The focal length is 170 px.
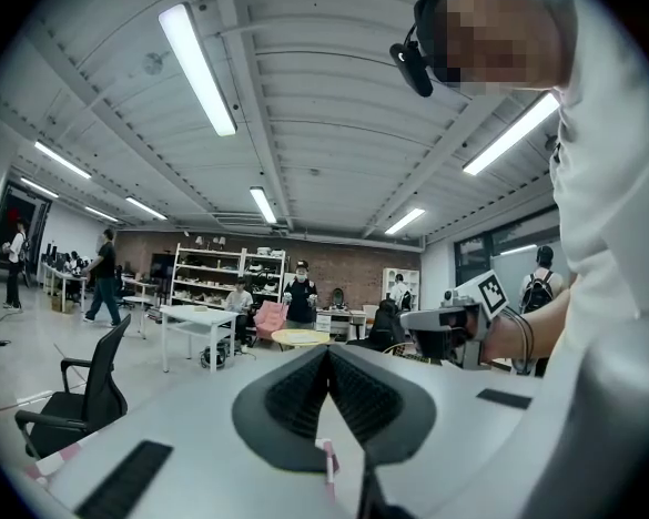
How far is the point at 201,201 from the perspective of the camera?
299.7cm

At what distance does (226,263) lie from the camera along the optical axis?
3.902 m

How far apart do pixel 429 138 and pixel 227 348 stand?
3.834 meters

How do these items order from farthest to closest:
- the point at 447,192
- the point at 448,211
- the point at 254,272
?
the point at 254,272, the point at 448,211, the point at 447,192

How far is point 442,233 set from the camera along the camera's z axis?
3694mm

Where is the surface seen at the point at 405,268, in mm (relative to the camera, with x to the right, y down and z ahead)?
(2304, 262, 4545)

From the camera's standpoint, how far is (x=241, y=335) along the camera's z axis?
2.560 meters

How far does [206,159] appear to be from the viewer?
1931 millimetres

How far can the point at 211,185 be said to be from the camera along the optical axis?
2.623 meters

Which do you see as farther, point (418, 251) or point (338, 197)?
point (418, 251)

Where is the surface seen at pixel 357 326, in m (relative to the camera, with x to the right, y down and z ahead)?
(0.536, 1.067, 2.546)

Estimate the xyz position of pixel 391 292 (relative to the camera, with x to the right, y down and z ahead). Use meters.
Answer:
(1.667, 0.813, 4.023)

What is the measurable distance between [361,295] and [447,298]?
13.922 ft

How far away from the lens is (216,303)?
3.394 metres

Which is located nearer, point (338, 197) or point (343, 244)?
point (338, 197)

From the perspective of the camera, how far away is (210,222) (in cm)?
403.5

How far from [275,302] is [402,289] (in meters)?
2.975

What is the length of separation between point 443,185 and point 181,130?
368.2 centimetres

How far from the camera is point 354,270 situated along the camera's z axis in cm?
446.2

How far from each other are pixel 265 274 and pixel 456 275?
4521mm

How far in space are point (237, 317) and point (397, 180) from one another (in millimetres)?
3435

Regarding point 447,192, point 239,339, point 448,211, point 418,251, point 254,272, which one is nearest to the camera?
point 447,192

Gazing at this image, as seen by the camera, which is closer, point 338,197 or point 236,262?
point 338,197
